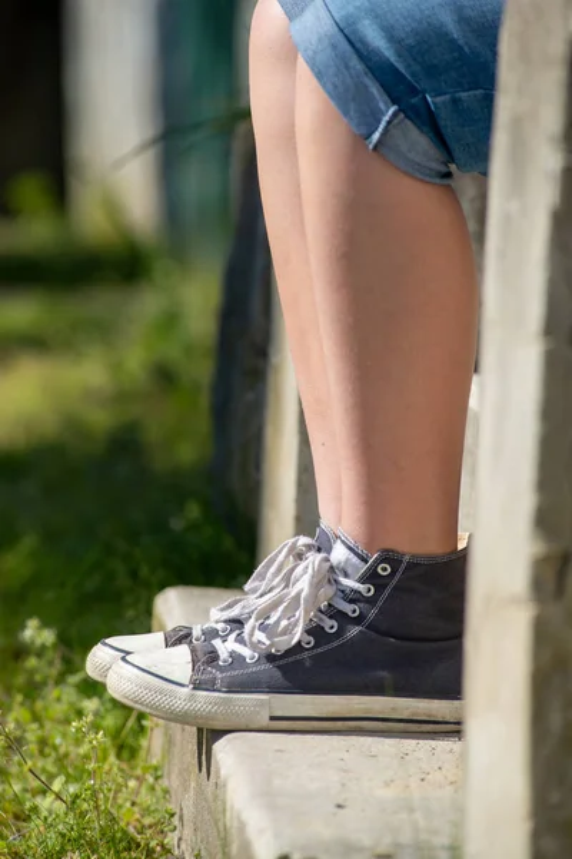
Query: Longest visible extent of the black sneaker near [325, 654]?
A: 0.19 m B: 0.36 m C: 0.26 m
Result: C
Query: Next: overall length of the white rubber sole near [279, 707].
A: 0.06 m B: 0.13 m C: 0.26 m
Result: C
